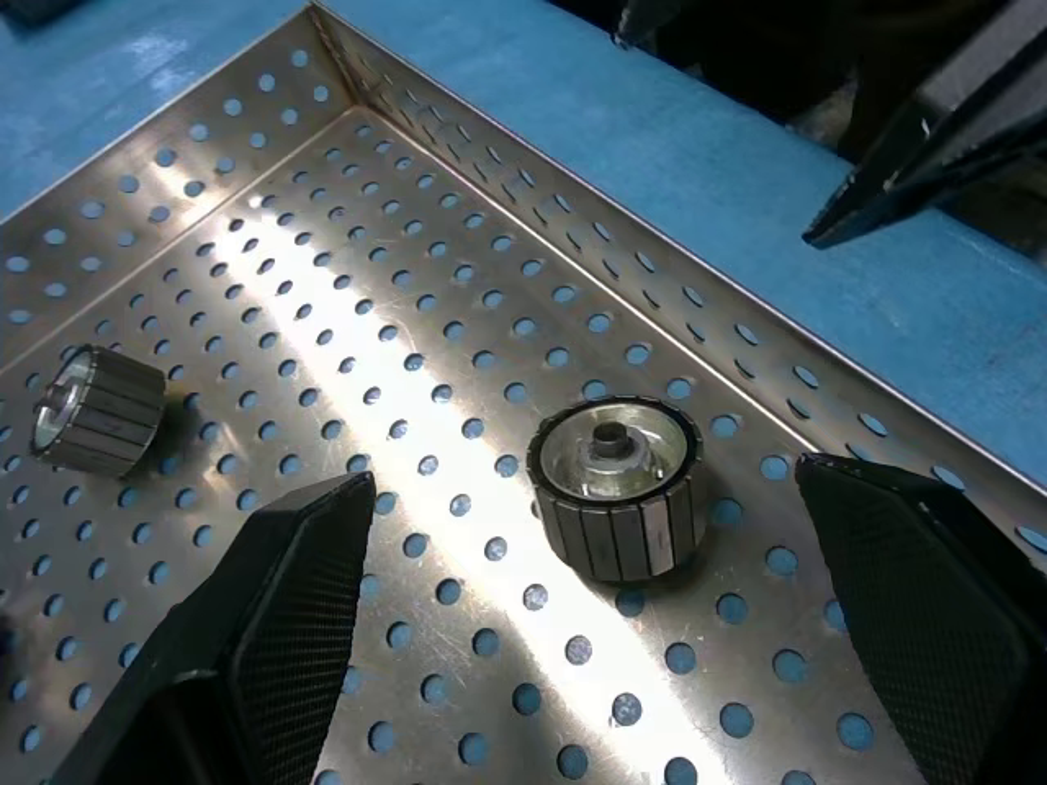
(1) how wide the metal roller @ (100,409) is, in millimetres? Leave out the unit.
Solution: 32
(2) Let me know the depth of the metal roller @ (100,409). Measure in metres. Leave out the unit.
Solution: 0.181
